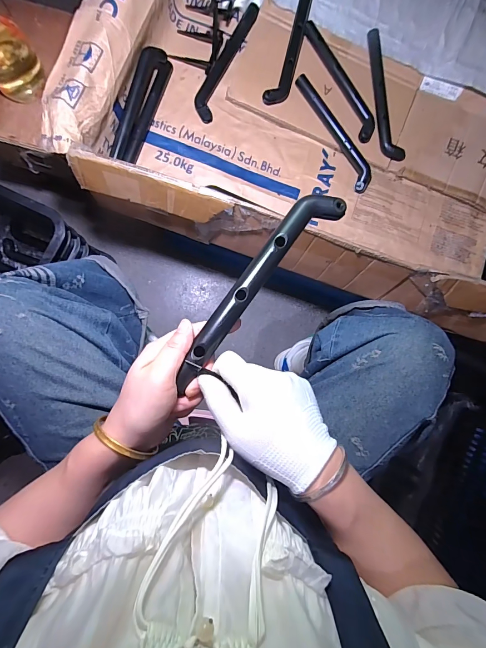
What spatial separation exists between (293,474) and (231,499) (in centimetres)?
5.4

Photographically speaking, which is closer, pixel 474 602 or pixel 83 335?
pixel 474 602

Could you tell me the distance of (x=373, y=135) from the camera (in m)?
0.65

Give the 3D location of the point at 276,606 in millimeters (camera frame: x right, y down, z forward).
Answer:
(20, 173, 200)

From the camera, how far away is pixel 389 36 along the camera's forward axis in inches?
24.83

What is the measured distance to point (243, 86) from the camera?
62.6 centimetres

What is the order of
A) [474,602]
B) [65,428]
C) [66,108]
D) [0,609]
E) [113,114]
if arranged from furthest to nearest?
[113,114] > [66,108] > [65,428] > [474,602] > [0,609]

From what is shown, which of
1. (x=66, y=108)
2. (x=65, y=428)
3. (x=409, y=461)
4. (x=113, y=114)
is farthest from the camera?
(x=409, y=461)

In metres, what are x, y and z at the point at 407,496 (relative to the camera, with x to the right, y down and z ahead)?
(0.417, 0.438, 0.826)

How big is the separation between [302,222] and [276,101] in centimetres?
43.4

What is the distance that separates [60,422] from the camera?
16.23 inches

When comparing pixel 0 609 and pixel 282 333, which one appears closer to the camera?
pixel 0 609

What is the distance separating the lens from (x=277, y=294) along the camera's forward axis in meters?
0.87

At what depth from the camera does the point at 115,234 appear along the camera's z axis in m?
0.83

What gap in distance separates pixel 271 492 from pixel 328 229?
528 millimetres

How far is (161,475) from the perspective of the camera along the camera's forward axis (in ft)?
0.80

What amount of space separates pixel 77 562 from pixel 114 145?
0.62 m

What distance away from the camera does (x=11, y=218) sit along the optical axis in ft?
2.51

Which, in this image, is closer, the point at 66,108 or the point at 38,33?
the point at 66,108

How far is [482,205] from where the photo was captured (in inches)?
26.07

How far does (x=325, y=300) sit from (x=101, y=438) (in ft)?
2.31

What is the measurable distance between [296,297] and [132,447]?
26.56 inches

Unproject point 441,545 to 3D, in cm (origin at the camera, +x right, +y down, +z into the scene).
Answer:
(49.1, 54.8, 80.5)
